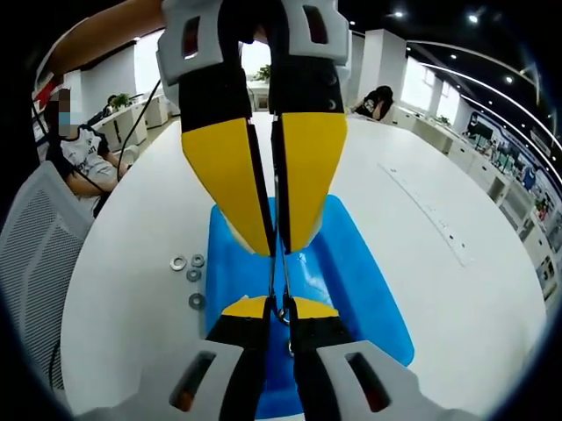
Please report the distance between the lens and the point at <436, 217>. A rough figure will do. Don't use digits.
twenty-five centimetres
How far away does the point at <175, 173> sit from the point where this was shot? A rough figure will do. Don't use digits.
twenty-nine centimetres
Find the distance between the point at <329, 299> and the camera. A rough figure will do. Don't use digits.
fifteen centimetres
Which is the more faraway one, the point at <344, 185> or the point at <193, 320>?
the point at <344, 185>
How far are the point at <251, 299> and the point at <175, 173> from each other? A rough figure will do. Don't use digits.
thirty centimetres
